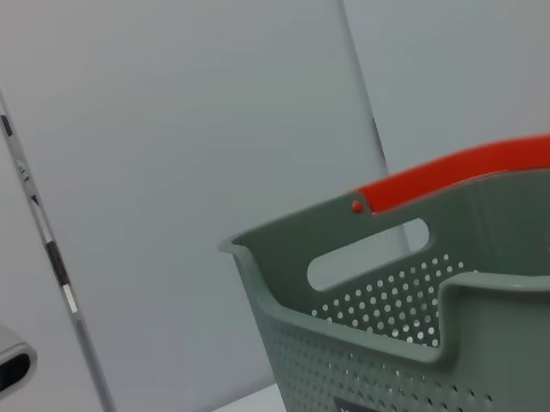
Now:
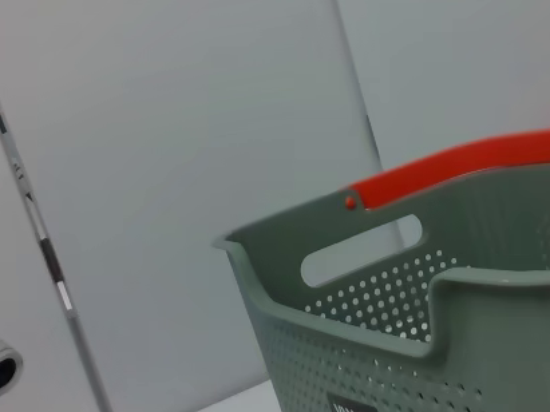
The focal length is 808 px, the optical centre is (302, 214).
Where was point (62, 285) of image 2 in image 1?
[67, 288]
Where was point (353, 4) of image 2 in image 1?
[360, 7]
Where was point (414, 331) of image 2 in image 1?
[420, 335]
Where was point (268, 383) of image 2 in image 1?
[274, 387]
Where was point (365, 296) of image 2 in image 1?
[372, 300]
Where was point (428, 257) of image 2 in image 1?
[435, 261]
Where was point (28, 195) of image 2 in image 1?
[34, 198]
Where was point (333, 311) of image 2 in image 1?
[340, 315]
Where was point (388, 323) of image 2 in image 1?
[395, 327]
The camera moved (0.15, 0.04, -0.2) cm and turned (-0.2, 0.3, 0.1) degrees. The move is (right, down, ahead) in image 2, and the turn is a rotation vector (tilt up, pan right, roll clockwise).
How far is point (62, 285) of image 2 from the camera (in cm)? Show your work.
In image 1: (67, 288)
Lens distortion: small
Without the rotation = (67, 288) rotated by (0.2, -0.3, -0.1) degrees = (63, 286)
Parallax in x = 63 - 62 = 1 px, too small to triangulate
Depth by eye ≈ 76.6 cm
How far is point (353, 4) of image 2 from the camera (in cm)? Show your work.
In image 1: (360, 7)
Lens distortion: small
Without the rotation = (360, 7) rotated by (0.2, -0.3, -0.1) degrees = (355, 4)
Parallax in x = 355 - 353 = 2 px, too small to triangulate
Depth by eye ≈ 81.8 cm
